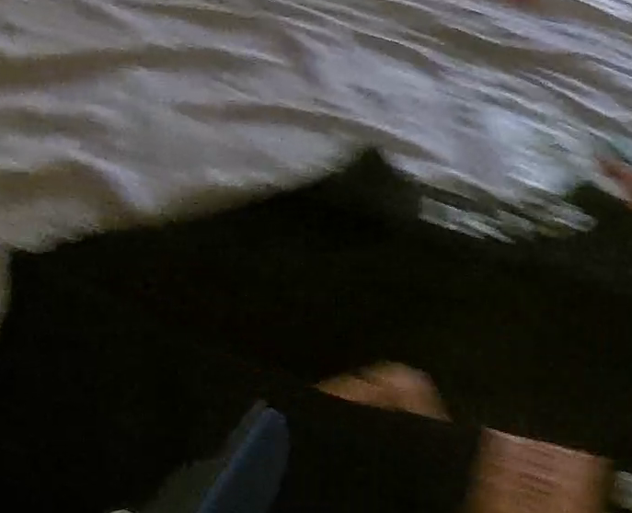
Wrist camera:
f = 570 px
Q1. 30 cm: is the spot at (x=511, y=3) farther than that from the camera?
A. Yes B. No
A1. A. Yes

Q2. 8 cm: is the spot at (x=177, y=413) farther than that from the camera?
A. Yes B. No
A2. A. Yes

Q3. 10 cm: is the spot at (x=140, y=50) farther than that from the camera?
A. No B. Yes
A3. B. Yes

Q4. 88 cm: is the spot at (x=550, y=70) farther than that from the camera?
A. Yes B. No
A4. B. No

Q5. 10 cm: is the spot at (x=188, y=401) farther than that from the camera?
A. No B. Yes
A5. B. Yes

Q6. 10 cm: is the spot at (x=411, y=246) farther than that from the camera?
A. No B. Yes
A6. B. Yes

